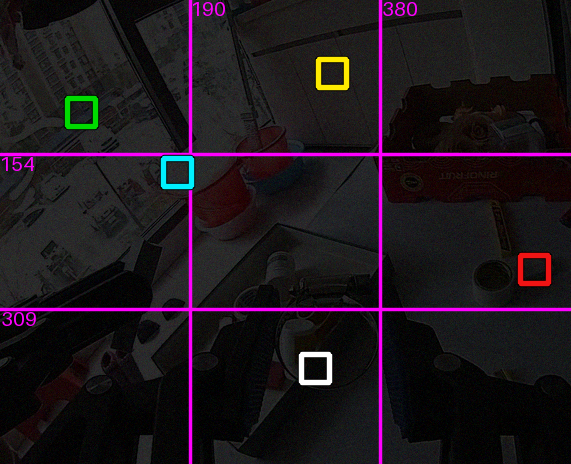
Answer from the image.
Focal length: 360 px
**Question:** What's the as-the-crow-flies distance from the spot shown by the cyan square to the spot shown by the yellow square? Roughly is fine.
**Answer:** Approx. 31 inches

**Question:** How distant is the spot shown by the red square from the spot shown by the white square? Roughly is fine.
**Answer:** Approx. 10 inches

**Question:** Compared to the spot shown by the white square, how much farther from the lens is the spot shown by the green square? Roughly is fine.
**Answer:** Approx. 40 inches

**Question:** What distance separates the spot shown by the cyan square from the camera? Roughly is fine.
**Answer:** Approx. 55 inches

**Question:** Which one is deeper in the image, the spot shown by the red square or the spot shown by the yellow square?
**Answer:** The spot shown by the yellow square

